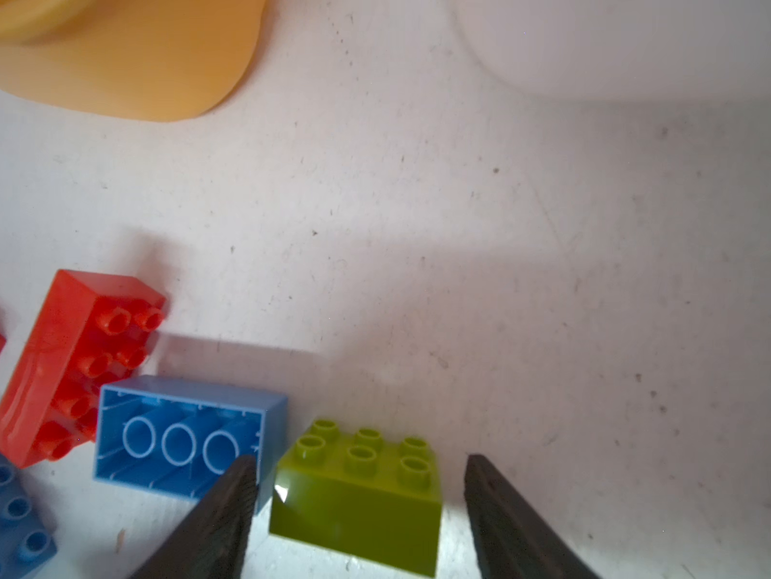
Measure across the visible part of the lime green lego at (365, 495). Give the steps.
Physical span ≈ 4.8 cm
Opposite edges: (275, 477), (441, 510)
Apparent span = √((441 - 275)² + (510 - 477)²) = 169 px
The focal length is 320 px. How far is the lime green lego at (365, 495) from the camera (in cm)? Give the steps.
Depth = focal length × physical span / apparent span = 320 × 4.8 / 169 = 9.1 cm
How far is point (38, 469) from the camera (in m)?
0.15
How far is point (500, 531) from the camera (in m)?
0.08
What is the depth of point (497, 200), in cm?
11.6
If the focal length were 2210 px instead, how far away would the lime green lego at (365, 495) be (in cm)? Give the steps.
Depth = focal length × physical span / apparent span = 2210 × 4.8 / 169 = 62.8 cm
